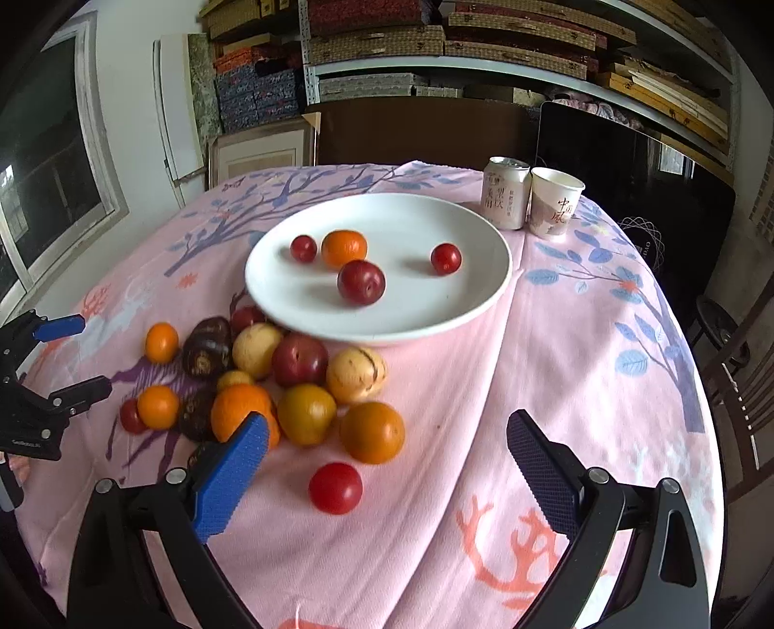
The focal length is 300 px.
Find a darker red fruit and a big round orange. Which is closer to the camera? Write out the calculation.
Darker red fruit: pixel (361, 280), depth ≈ 23.0 cm
Big round orange: pixel (342, 245), depth ≈ 26.5 cm
Compare the depths: 23.0 < 26.5
Answer: darker red fruit
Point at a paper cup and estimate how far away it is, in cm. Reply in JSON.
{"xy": [557, 190], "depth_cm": 28.3}
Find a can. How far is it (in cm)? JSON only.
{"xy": [506, 177], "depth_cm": 30.9}
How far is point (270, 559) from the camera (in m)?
0.121
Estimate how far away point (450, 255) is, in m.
0.272
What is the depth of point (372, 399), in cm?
19.0
